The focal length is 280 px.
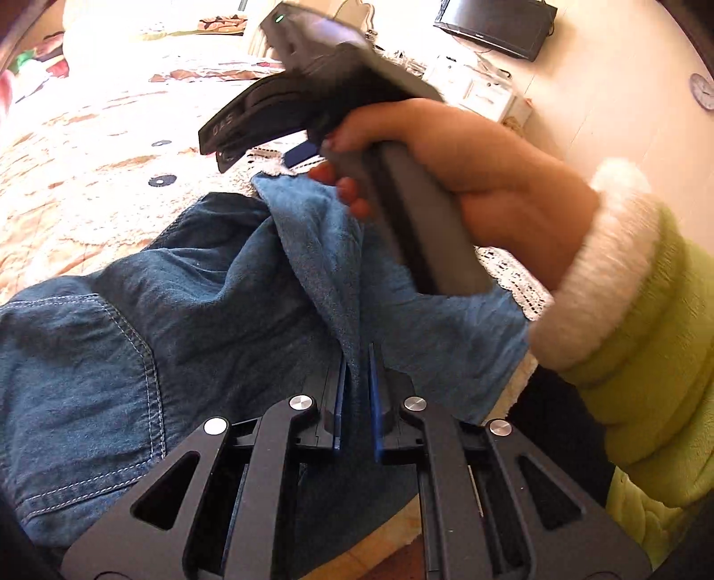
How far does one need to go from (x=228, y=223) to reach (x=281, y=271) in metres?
0.060

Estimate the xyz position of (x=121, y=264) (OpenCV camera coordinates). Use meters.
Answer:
(-0.125, -0.011, 0.106)

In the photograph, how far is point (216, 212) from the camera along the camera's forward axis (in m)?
0.161

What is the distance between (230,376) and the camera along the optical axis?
0.360ft

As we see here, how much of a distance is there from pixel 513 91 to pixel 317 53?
1.415 m

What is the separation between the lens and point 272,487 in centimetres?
4.4

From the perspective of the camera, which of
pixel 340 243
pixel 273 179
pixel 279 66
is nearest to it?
pixel 340 243

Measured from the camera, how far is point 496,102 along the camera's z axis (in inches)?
39.53

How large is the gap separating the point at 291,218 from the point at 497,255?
23.6 centimetres

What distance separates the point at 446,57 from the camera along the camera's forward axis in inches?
43.41

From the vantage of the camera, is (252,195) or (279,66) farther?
(279,66)

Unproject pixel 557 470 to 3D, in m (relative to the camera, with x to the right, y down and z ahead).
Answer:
(0.048, 0.044, 0.041)

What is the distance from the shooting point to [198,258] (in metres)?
0.143

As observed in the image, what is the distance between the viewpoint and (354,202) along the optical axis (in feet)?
0.464

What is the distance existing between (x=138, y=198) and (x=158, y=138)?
0.158m

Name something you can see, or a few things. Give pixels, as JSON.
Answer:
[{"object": "wall TV", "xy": [496, 26]}]

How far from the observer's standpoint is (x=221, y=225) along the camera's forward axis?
0.530 ft

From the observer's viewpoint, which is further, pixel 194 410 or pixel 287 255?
pixel 287 255
